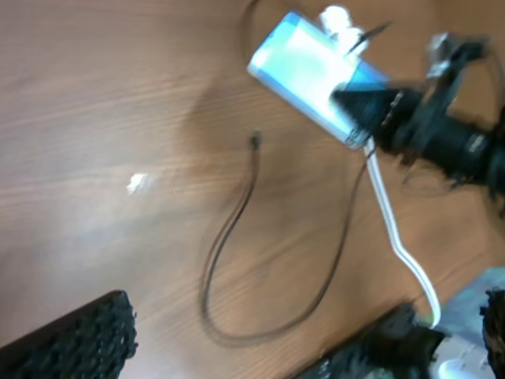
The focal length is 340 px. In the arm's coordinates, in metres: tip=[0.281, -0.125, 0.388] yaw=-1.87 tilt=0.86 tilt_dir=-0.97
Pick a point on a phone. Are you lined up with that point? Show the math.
Phone: pixel (298, 64)
Going straight down, the gripper lands at: (105, 262)
Error right in the image ≈ 0.134 m
Error up in the image ≈ 0.212 m
Image right, in the arm's axes = (cos(yaw), sin(yaw)) = (cos(-1.87), sin(-1.87)) = (-0.295, -0.956)
Image up, in the arm's axes = (-sin(yaw), cos(yaw)) = (0.956, -0.295)
Move = error right × image right + error up × image up = 0.134 × (-0.295, -0.956) + 0.212 × (0.956, -0.295) = (0.163, -0.191) m
Goal = tip + move = (0.281, -0.125) + (0.163, -0.191) = (0.444, -0.316) m
Length of the move = √(0.163² + (-0.191)²) = 0.251 m
Lined up (within 0.02 m)? 0.251 ≥ 0.02, so no
